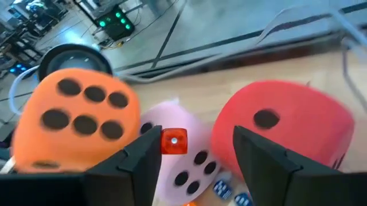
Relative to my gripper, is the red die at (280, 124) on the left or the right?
right

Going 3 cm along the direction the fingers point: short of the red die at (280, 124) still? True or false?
false

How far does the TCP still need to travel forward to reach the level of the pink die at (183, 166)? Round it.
4 cm

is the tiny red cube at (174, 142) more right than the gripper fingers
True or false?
false

